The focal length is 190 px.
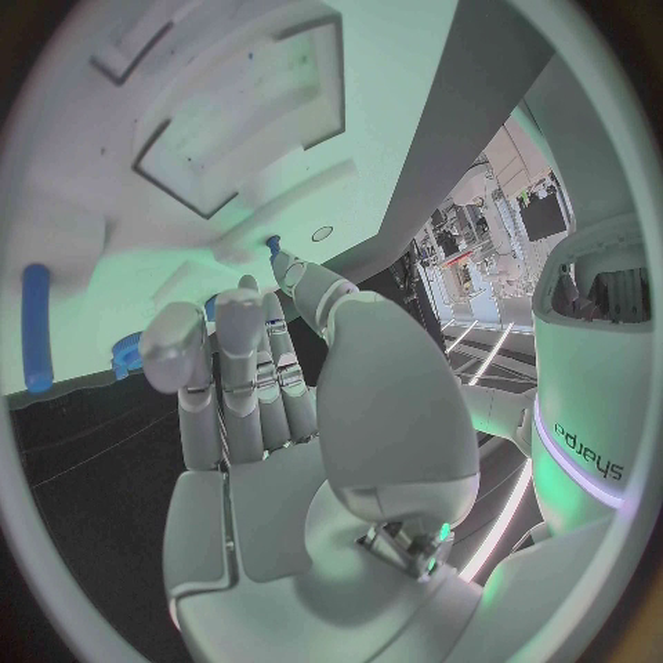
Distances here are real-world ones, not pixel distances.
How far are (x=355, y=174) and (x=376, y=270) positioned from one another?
0.475 metres

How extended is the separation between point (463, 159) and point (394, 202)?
0.099 meters

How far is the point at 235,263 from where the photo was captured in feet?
0.465

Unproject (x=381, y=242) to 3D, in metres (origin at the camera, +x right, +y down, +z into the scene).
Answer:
(0.105, -0.128, 0.317)

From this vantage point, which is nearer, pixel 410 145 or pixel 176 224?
pixel 176 224

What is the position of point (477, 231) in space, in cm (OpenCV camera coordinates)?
(237.8, -123.1, 216.6)

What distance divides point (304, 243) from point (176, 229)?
0.117 metres

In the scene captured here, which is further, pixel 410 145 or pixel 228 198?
pixel 410 145

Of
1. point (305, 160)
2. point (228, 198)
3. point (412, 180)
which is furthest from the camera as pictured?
point (412, 180)

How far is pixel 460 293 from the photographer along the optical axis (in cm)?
296.8

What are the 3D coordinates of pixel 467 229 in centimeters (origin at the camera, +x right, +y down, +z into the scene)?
(227.0, -127.2, 227.7)

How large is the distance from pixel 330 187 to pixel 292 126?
73 millimetres

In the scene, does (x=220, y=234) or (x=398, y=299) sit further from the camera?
(x=398, y=299)

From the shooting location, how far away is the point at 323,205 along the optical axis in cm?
13.4

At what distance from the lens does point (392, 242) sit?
35.3cm

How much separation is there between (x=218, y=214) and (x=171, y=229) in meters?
0.028

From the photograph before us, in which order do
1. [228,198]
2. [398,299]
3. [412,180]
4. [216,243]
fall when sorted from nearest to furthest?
[228,198], [216,243], [412,180], [398,299]

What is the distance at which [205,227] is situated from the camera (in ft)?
0.299

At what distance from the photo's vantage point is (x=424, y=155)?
0.124 meters

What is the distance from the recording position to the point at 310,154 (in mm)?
83

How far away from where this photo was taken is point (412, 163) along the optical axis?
131 mm

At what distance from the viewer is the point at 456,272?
2.906 m

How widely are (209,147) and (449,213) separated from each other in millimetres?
3462
